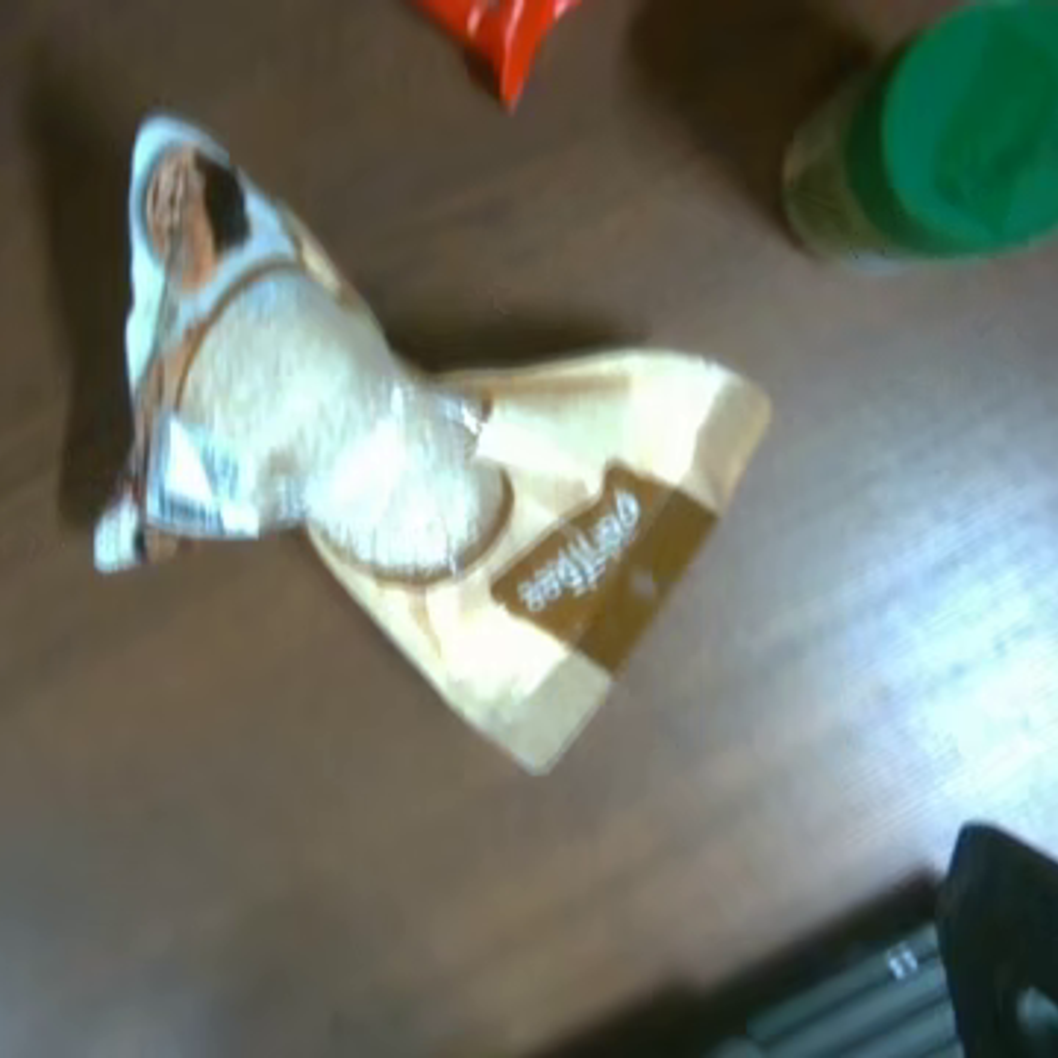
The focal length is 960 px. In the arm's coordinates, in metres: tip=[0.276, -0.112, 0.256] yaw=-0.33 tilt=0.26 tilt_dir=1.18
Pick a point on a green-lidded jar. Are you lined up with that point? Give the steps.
Green-lidded jar: at (950, 160)
Spot straight below the gripper: (448, 517)
Gap right in the picture ≈ 0.135 m
Gap up in the picture ≈ 0.105 m
Picture right, in the arm's axes = (cos(yaw), sin(yaw)) = (cos(-0.33), sin(-0.33)) = (0.946, -0.324)
Picture up, in the arm's axes = (-sin(yaw), cos(yaw)) = (0.324, 0.946)
Move = gap right * picture right + gap up * picture up = 0.135 * (0.946, -0.324) + 0.105 * (0.324, 0.946) = (0.162, 0.056) m
New position = tip + move = (0.276, -0.112) + (0.162, 0.056) = (0.438, -0.056) m
Length of the move = sqrt(0.162^2 + 0.056^2) = 0.171 m
Lined up (within 0.02 m)? 0.171 >= 0.02, so no
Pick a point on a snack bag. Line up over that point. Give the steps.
Snack bag: at (506, 498)
Spot straight below the gripper: (448, 517)
Gap right in the picture ≈ 0.019 m
Gap up in the picture ≈ 0.006 m
Picture right, in the arm's axes = (cos(yaw), sin(yaw)) = (cos(-0.33), sin(-0.33)) = (0.946, -0.324)
Picture up, in the arm's axes = (-sin(yaw), cos(yaw)) = (0.324, 0.946)
Move = gap right * picture right + gap up * picture up = 0.019 * (0.946, -0.324) + 0.006 * (0.324, 0.946) = (0.020, 0.000) m
New position = tip + move = (0.276, -0.112) + (0.020, 0.000) = (0.296, -0.112) m
Length of the move = sqrt(0.020^2 + 0.000^2) = 0.02000 m
Already lined up (within 0.02 m)? 0.02000 >= 0.02, so no
